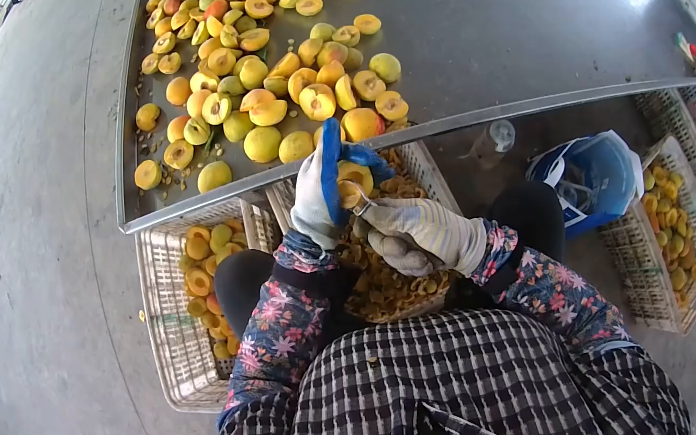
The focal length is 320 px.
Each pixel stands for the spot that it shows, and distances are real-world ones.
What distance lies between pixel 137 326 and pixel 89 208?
2.250 feet

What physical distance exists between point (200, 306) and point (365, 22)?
91.6 centimetres

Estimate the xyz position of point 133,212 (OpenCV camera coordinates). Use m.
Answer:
(-0.475, -0.014, 0.605)

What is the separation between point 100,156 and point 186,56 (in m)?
1.031

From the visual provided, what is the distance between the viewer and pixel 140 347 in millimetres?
1000

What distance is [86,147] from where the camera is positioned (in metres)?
1.315

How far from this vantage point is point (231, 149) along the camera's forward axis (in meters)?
0.599

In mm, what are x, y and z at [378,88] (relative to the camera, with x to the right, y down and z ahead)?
(57, -233, 551)

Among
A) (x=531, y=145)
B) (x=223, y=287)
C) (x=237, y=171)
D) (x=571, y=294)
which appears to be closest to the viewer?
(x=571, y=294)

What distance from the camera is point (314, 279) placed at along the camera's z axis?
0.374m

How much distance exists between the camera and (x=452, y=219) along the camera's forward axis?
338 millimetres

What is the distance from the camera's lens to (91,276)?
3.703ft

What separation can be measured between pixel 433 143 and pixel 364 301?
543 mm

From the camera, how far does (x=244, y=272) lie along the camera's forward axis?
46.8 cm

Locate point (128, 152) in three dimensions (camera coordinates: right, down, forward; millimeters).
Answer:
(-513, -159, 623)

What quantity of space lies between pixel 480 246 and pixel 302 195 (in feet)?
0.683

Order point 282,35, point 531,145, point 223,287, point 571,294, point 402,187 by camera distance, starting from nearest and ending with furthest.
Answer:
point 571,294
point 223,287
point 282,35
point 402,187
point 531,145

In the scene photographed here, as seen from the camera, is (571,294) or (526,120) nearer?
(571,294)

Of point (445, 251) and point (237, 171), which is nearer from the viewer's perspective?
point (445, 251)

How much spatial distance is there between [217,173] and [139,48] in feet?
1.884

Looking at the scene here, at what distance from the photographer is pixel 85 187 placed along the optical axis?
1260 mm

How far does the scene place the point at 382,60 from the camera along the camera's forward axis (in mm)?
545
